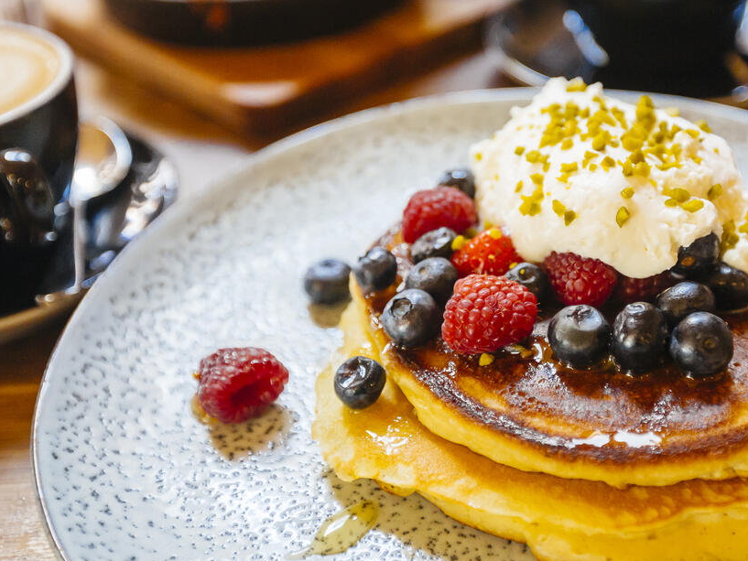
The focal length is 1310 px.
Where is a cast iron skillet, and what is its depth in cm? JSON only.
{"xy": [257, 5], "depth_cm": 54.5}
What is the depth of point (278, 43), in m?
0.563
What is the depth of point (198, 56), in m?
0.556
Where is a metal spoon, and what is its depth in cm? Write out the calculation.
Position in the image: (90, 186)
Endpoints: (64, 300), (108, 120)
Apparent span = sqrt((108 - 64)**2 + (300 - 120)**2) = 185 px
Physical span ~ 6.7 cm
Depth = focal length * physical span / apparent span = 1310 * 6.7 / 185 = 47.4 cm
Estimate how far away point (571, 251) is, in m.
0.383
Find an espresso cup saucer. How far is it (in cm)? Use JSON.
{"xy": [726, 80], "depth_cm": 51.6}
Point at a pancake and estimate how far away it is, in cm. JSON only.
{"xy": [593, 506], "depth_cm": 34.6}
